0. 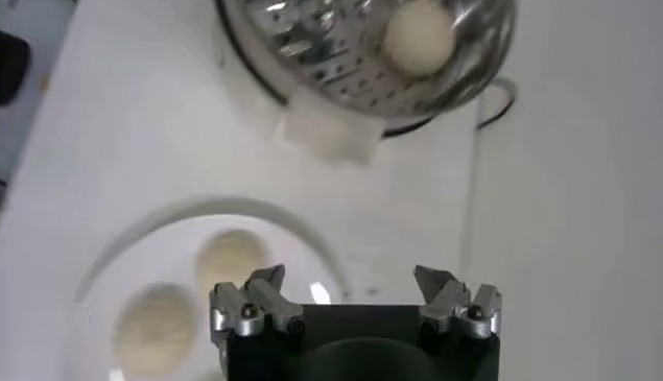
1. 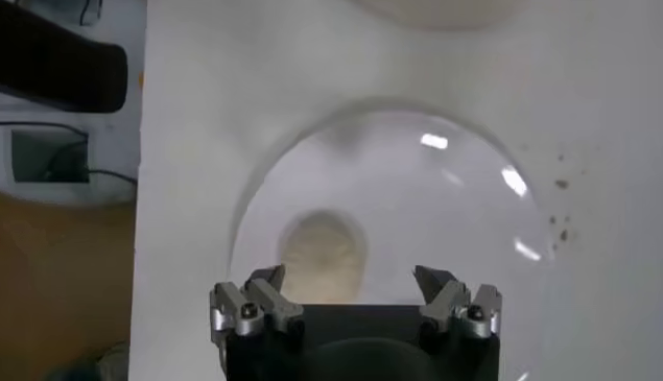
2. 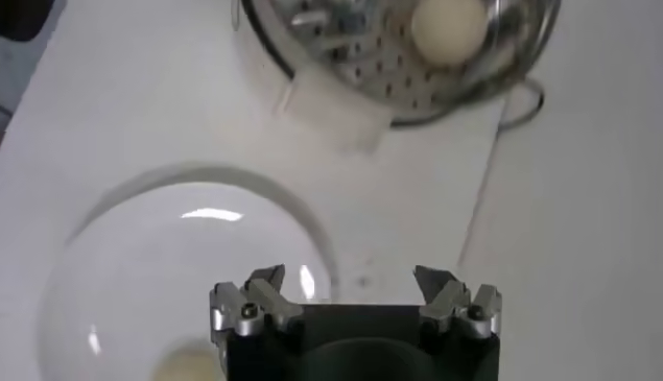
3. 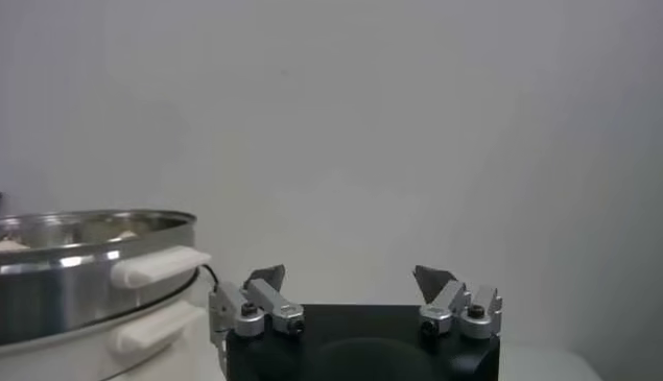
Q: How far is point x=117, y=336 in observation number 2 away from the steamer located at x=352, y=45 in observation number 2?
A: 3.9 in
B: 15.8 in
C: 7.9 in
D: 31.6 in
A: B
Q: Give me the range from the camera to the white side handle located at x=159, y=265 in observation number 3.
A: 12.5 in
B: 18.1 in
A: A
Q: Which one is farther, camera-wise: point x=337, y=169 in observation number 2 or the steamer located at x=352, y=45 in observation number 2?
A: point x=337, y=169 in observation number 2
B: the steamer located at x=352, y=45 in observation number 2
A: A
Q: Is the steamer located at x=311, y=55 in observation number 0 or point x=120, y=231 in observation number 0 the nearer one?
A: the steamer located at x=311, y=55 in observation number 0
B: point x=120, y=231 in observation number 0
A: A
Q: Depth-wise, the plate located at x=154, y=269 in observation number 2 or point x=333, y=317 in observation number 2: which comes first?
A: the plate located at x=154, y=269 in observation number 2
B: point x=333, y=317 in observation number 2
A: B
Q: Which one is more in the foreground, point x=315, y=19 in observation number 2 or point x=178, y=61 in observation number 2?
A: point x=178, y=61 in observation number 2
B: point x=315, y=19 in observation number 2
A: B
